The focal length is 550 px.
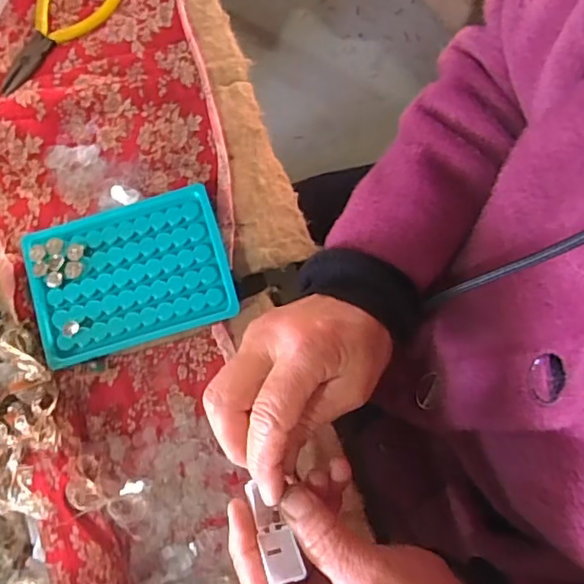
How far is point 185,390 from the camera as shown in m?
0.389

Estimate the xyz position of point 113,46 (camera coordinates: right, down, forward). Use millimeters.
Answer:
(-137, -188, 416)

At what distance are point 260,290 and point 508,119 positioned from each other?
0.201 m

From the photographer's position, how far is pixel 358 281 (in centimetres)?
32.8

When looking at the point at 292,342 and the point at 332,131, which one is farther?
the point at 332,131

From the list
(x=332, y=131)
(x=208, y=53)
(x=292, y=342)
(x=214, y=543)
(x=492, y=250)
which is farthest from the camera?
(x=332, y=131)

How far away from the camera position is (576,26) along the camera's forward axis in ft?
0.896

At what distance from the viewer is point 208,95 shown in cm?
41.0

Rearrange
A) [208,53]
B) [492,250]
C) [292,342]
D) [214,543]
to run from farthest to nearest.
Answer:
[208,53]
[214,543]
[492,250]
[292,342]

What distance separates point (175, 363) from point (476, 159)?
0.801 ft

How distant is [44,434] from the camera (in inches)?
13.97

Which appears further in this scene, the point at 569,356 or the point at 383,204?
the point at 383,204

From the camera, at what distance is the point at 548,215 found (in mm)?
308

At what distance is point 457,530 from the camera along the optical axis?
17.48 inches

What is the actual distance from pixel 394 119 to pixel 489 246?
33.32 inches

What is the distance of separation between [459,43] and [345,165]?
28.42 inches

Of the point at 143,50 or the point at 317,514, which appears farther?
the point at 143,50

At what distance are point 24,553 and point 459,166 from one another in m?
0.376

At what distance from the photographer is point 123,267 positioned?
1.254 ft

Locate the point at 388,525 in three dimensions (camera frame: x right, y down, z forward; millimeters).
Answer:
(92, 223, 544)

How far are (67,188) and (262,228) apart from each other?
148mm

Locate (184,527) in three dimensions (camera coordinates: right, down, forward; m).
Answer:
(-0.072, 0.156, 0.377)

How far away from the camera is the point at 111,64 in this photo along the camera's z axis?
1.364 ft
